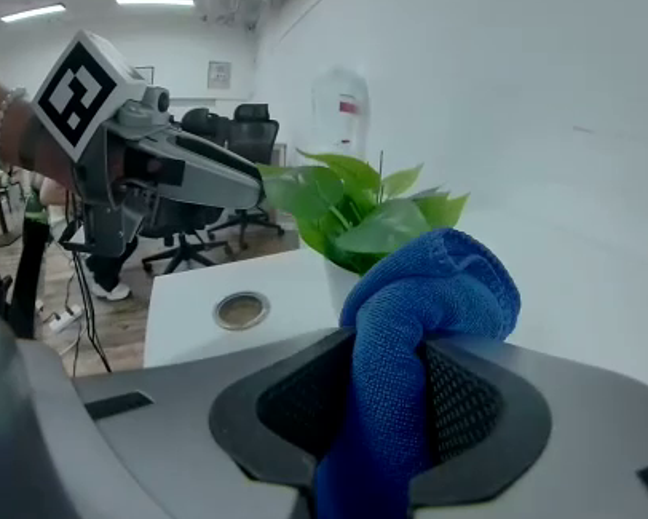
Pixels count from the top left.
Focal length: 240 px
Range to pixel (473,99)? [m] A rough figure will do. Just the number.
0.61
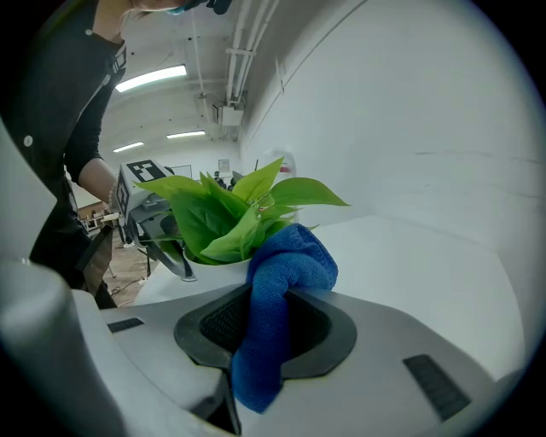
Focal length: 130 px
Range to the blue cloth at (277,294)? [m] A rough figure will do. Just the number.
0.08
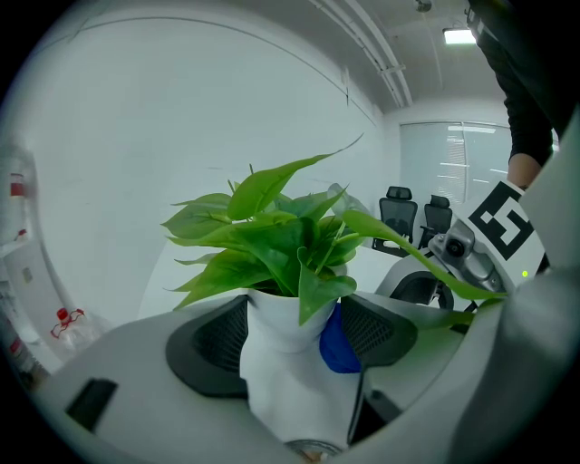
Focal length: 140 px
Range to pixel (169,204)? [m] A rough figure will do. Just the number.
0.50
